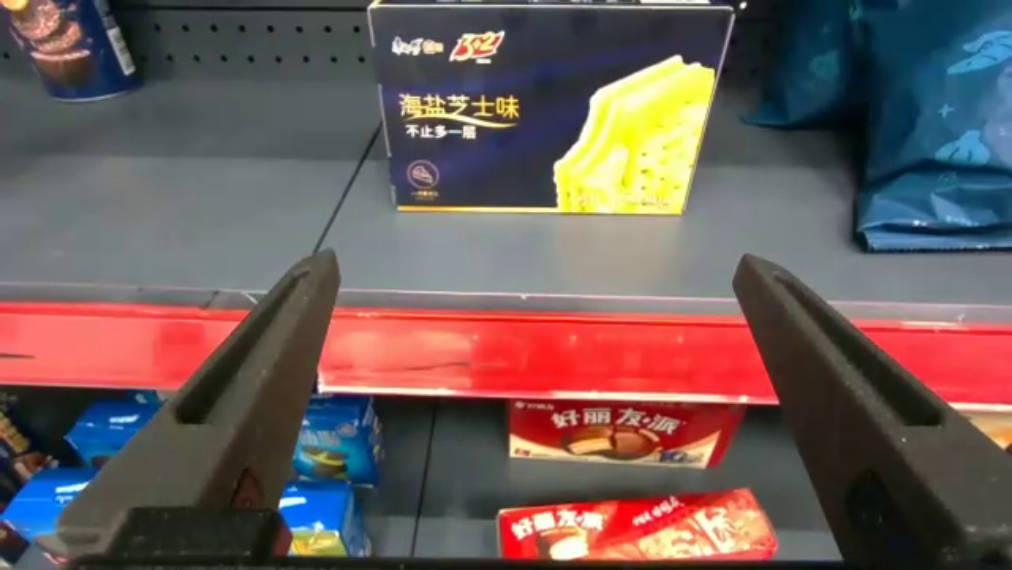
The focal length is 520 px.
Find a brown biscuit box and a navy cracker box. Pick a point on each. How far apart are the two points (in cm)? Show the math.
Brown biscuit box: pixel (672, 434), depth: about 60.6 cm
Navy cracker box: pixel (546, 95), depth: about 27.7 cm
Difference in the image plane: about 33.0 cm
Depth difference = 60.6 - 27.7 = 32.9 cm
Total distance = sqrt(difference in the image plane^2 + depth difference^2) = sqrt(33.0^2 + 32.9^2) = 46.6 cm
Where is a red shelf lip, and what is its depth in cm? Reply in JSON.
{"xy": [97, 345], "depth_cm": 25.4}
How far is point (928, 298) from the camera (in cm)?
24.6
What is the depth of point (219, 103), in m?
0.434
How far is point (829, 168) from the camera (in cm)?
35.4
